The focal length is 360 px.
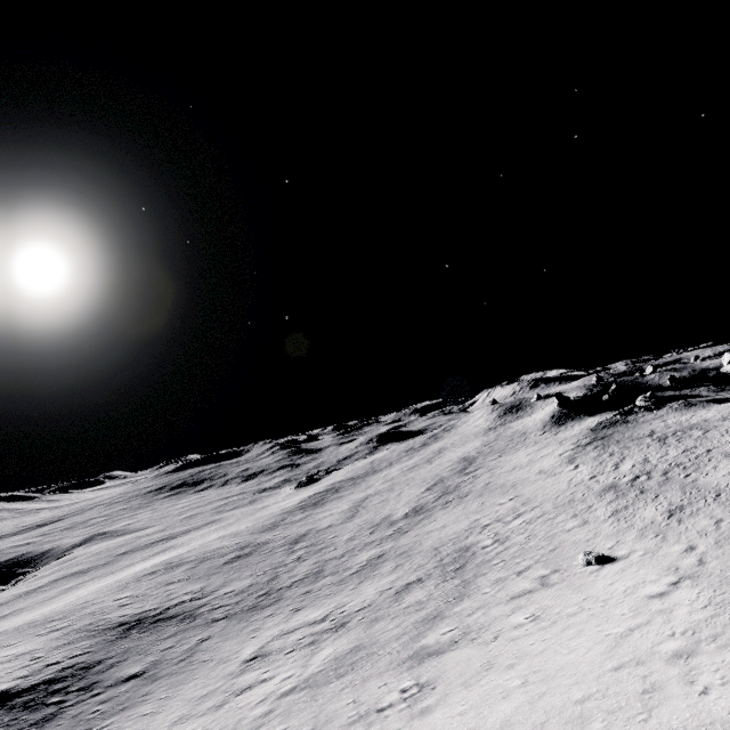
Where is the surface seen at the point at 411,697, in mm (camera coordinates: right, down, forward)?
(1668, 12006, 13180)

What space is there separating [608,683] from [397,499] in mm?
44427

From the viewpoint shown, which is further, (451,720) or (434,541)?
(434,541)

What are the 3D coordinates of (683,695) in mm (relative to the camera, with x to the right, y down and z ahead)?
(7922, 8206, 9070)

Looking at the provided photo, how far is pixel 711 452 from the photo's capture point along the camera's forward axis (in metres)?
28.7

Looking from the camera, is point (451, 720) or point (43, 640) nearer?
point (451, 720)

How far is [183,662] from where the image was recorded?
23.4m

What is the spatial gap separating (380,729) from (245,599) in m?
23.8

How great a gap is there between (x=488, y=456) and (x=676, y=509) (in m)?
39.0

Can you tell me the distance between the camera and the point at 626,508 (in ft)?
81.7

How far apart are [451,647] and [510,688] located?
479 centimetres

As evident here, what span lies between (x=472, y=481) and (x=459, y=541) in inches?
689

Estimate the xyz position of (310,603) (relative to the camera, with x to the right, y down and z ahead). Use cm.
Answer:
(-411, 1813, 2769)

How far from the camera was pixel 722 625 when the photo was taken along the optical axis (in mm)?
11391

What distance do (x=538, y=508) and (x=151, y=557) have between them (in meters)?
70.7

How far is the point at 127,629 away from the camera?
98.3 feet

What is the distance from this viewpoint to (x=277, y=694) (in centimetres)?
1725

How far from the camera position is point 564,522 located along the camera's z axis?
1054 inches

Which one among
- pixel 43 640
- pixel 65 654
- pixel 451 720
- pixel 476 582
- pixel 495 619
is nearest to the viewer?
pixel 451 720

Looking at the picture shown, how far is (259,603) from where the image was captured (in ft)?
97.8

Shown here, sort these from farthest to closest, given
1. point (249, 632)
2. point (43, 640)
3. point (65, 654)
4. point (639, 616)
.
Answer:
point (43, 640) → point (65, 654) → point (249, 632) → point (639, 616)

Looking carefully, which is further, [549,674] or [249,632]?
[249,632]

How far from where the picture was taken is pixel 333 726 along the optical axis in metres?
13.1
